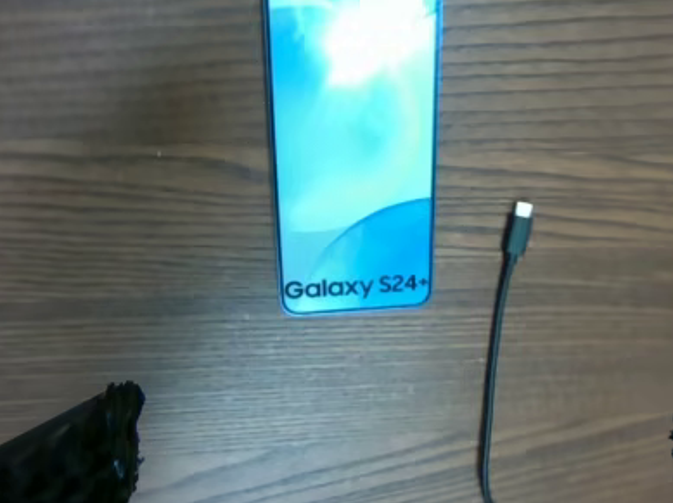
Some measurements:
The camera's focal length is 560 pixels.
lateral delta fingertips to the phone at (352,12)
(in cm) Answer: left: 2.7 cm
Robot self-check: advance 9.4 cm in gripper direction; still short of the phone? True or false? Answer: true
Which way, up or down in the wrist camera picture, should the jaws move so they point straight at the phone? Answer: up
